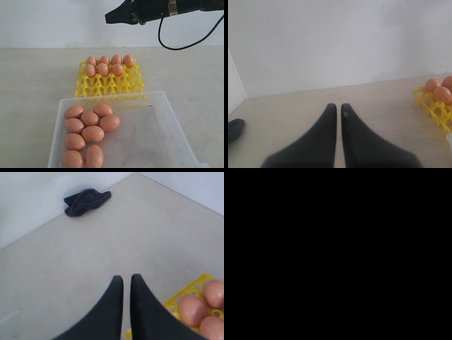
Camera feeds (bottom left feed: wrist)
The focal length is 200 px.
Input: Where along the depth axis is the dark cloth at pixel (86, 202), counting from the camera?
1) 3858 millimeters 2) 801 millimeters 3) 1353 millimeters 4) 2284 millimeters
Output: 2) 801 millimeters
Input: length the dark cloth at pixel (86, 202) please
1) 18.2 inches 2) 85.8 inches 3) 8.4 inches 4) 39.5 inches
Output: 3) 8.4 inches
